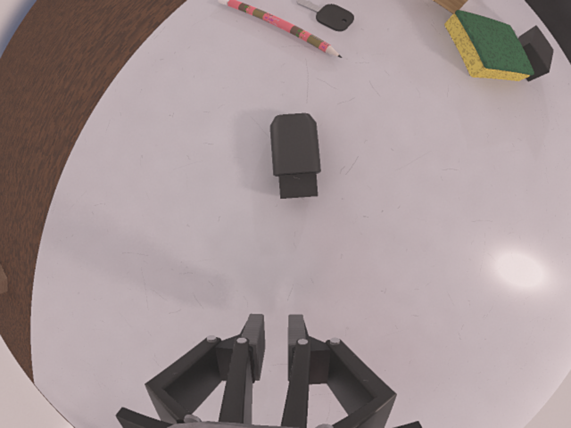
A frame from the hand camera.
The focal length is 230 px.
Estimate the distance from the camera to the sponge at (483, 53).

Depth: 109mm.

How far away from the viewer does the pen at (282, 25) sit?

I'd say 135mm.

Depth to the plug at (295, 154), please.

About 133mm.

Camera distance of the spot at pixel (514, 138)?

It's about 140mm away.

If I'm looking through this camera, how far away is the key at (330, 15)?

Somewhere near 136mm.

How far does the spot at pixel (364, 54) lie from the point of view of this shot?

141mm, roughly.

